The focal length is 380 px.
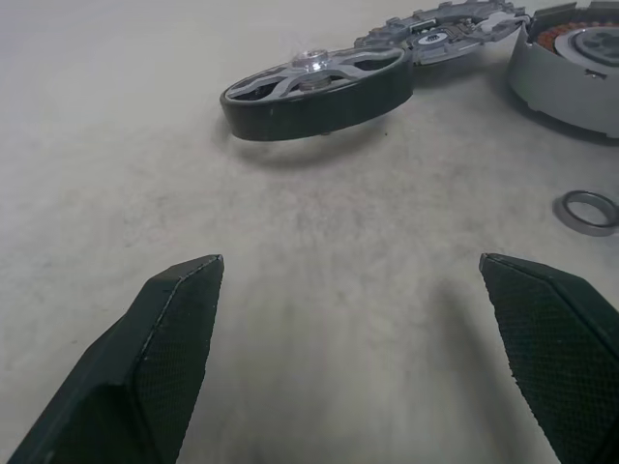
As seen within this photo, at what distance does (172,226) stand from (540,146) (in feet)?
0.460

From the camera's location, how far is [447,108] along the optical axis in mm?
168

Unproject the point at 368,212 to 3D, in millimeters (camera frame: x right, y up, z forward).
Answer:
(20, 7, 127)

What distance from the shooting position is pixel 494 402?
7.9cm

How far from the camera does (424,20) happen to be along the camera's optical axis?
7.36 inches

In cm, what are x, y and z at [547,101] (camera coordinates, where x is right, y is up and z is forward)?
(9.8, 5.4, 15.3)

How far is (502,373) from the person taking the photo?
0.083 meters

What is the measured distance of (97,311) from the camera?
102 millimetres

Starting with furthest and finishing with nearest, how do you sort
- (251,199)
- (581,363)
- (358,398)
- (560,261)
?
(251,199)
(560,261)
(358,398)
(581,363)

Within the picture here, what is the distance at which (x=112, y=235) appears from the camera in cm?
12.4

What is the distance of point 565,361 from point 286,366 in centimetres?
5.7

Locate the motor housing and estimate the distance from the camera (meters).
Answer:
[572, 67], 0.141 meters

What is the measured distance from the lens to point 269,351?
93 mm

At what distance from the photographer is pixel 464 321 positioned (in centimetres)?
9.5

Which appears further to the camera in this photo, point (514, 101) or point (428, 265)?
point (514, 101)

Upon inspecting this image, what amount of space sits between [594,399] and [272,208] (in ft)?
0.321

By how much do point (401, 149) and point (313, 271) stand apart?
6.8 centimetres

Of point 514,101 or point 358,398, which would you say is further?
point 514,101
